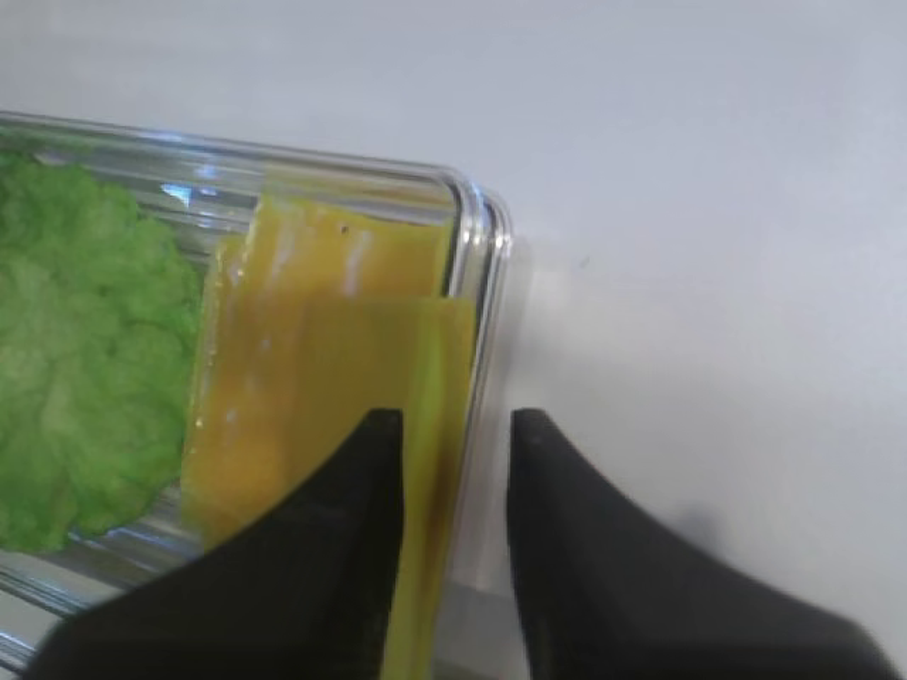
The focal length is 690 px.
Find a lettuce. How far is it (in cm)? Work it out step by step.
Pixel: (99, 291)
Endpoints: (99, 183), (99, 531)
Span in the image = 531 - 183 = 348 px
Actual span ≈ 10.5 cm
Distance = focal length × actual span / span in the image = 690 × 10.5 / 348 = 20.8 cm
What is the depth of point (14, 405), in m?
0.21
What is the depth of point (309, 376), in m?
0.17
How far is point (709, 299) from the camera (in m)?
0.18
